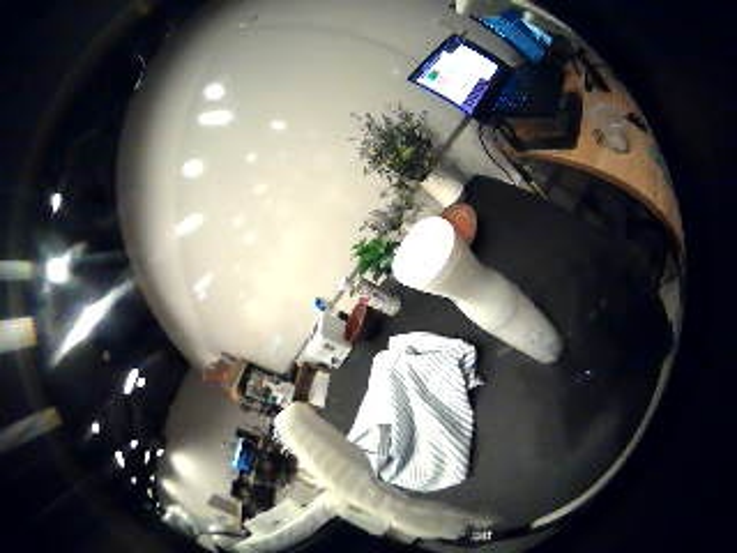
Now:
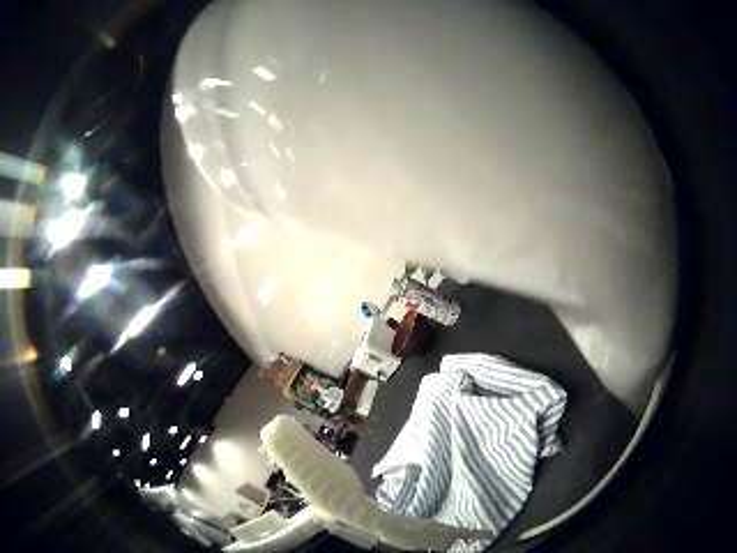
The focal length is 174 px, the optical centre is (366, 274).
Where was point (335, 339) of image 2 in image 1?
[278, 337]
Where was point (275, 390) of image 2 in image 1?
[220, 393]
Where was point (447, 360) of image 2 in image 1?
[393, 339]
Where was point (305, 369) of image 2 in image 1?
[250, 368]
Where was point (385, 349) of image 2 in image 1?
[337, 338]
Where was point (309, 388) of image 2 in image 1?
[261, 385]
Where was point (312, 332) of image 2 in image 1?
[258, 330]
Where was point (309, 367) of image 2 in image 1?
[254, 365]
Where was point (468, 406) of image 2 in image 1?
[414, 361]
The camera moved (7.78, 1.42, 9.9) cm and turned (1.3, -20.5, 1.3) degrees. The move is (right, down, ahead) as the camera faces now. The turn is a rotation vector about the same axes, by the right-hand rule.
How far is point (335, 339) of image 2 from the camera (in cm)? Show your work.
Same point in image 1: (278, 337)
Lens distortion: too large to triangulate
Estimated depth ~ 142.5 cm
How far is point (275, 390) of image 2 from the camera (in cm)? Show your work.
Same point in image 1: (220, 393)
Lens distortion: too large to triangulate
Estimated depth ~ 502.2 cm
